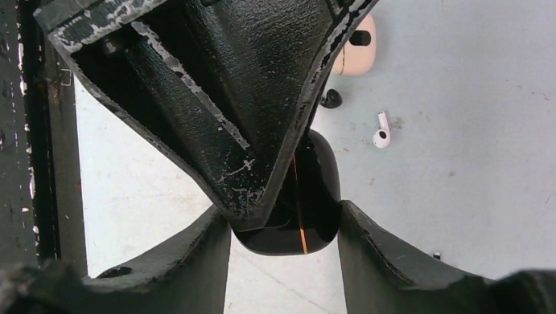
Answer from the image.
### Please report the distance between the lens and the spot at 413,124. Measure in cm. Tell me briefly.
The camera is separated from the spot at 413,124 by 30.8 centimeters.

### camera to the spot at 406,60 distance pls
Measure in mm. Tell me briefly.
Relative to the camera, the spot at 406,60 sits at a depth of 304 millimeters.

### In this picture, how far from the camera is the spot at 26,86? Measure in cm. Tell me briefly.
From where the picture was taken, the spot at 26,86 is about 27.0 centimeters away.

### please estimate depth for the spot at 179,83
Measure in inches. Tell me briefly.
Relative to the camera, the spot at 179,83 sits at a depth of 3.6 inches.

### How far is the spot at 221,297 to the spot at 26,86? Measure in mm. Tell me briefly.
The spot at 221,297 and the spot at 26,86 are 251 millimeters apart.

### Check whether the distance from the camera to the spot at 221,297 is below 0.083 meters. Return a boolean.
false

